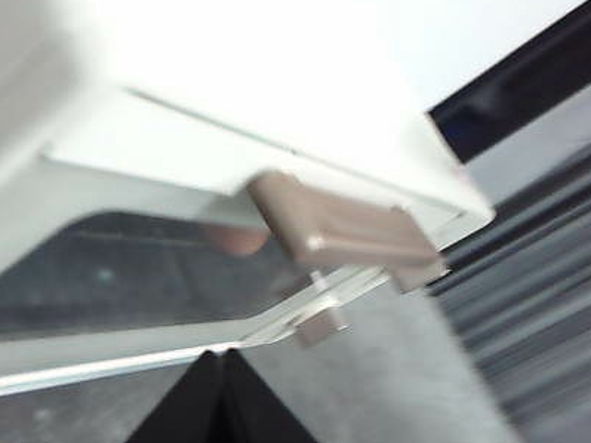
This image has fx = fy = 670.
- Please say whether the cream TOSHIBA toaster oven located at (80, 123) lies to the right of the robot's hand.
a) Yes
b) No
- b
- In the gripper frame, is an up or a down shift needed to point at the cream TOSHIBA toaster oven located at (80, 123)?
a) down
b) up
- b
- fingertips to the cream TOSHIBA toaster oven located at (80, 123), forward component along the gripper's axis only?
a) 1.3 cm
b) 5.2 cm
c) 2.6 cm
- c
